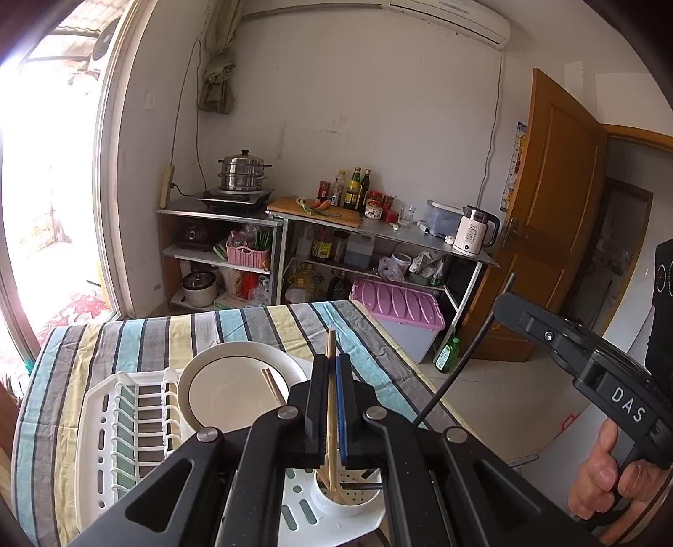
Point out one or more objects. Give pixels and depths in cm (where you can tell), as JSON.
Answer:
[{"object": "wooden chopstick", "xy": [330, 420]}, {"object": "striped cloth", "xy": [235, 331], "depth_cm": 44.7}, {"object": "white bowl", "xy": [235, 391], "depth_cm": 28.4}, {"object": "purple-lidded bin", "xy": [400, 311], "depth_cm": 136.4}, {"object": "dish rack", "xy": [102, 428]}]

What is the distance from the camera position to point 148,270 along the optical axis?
1172 millimetres

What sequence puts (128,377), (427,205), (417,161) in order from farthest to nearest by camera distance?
(427,205) → (417,161) → (128,377)

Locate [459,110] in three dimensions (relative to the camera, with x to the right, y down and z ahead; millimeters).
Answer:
(782, -1132, 1153)

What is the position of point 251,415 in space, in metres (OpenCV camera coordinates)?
(-0.094, 0.138, 0.264)

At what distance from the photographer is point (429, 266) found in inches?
59.86

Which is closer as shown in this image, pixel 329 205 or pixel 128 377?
pixel 128 377

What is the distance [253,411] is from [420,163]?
5.129 ft

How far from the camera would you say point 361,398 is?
91 millimetres

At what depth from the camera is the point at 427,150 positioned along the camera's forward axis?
1316 mm

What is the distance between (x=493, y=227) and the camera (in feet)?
3.607

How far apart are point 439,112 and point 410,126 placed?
22.0cm

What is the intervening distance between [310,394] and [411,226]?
4.940 ft

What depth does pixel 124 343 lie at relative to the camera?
1.139 feet

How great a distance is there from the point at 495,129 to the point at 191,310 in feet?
7.471

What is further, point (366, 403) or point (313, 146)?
point (313, 146)

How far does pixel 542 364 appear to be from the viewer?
5.461ft

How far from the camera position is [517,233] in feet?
3.700
